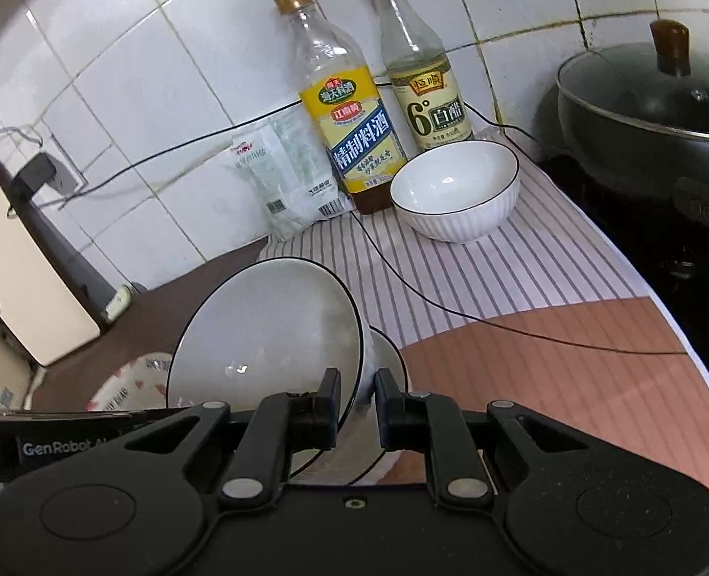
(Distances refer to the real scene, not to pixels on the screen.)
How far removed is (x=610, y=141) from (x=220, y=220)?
1.563ft

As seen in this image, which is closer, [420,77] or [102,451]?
[102,451]

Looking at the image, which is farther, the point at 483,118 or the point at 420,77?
the point at 483,118

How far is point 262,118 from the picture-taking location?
411mm

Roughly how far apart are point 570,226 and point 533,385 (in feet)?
0.521

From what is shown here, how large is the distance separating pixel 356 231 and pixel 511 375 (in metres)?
0.242

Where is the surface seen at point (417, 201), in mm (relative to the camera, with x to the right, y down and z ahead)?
(62, -85, 361)

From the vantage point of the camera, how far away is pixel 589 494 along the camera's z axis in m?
0.048

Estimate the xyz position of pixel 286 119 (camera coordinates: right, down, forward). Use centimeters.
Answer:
(-8.0, -19.7, 41.1)

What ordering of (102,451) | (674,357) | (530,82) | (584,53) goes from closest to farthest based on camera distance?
(102,451) → (674,357) → (584,53) → (530,82)

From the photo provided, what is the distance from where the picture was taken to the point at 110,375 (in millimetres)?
450

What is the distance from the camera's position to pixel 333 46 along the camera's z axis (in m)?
0.322

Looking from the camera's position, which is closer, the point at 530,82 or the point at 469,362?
the point at 469,362

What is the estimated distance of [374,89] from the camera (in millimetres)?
346

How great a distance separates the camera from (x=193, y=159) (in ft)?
1.444

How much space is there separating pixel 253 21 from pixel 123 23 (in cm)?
16.3

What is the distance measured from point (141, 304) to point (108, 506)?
58.3 centimetres

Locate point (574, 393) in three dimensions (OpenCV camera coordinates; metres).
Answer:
(0.141, 0.067, 0.208)

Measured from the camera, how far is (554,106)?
0.415 metres

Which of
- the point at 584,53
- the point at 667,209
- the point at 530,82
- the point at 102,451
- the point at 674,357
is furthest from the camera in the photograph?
the point at 530,82

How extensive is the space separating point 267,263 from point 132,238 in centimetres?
44.2

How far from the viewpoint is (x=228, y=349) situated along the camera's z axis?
19.8cm

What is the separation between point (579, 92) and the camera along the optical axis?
10.93 inches
